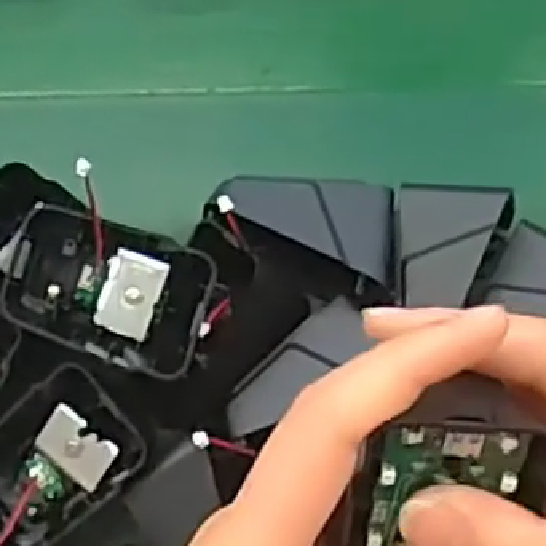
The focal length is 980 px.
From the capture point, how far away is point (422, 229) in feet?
1.142

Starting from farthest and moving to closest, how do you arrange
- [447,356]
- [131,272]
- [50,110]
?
[50,110] > [131,272] > [447,356]

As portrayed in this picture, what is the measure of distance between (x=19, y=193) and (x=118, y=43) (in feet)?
0.335

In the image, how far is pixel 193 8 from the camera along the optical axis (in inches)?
16.25

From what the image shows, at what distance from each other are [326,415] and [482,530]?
4.4 centimetres

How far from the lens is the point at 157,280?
339mm

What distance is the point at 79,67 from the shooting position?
16.39 inches

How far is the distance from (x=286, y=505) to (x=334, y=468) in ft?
0.043

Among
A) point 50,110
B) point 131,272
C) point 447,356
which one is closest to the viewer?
point 447,356

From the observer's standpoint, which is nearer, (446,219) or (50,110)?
(446,219)

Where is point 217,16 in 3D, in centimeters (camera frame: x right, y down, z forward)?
(-2.3, -10.9, 41.1)

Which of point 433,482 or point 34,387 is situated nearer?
point 433,482

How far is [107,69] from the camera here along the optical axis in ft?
1.357

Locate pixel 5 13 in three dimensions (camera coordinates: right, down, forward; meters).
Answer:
(-0.117, -0.114, 0.422)

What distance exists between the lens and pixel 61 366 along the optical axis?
33.8 centimetres

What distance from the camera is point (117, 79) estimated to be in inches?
16.23

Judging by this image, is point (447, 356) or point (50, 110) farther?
point (50, 110)

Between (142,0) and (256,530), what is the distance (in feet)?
0.882

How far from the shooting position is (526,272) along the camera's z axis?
0.348m

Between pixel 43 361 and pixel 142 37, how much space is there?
15.3cm

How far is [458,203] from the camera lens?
13.54 inches

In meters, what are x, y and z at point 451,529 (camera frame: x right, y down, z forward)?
(0.039, 0.057, 0.225)

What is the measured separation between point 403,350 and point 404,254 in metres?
0.138
